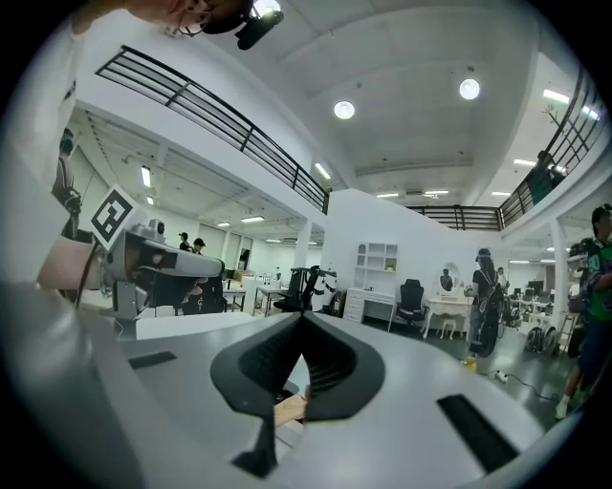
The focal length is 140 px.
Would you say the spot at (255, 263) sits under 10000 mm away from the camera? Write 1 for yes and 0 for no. 1
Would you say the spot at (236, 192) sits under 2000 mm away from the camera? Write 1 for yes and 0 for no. 0
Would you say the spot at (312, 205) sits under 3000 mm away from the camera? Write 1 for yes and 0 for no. 0
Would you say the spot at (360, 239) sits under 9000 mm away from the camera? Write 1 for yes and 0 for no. 1
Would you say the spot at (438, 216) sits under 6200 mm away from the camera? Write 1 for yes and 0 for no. 1
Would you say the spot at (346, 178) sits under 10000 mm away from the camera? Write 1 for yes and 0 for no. 1
